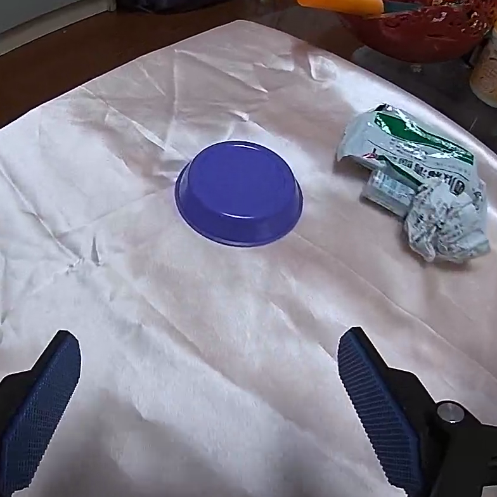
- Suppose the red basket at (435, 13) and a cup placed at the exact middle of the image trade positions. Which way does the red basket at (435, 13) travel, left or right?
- left
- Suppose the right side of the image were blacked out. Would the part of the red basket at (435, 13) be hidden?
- yes
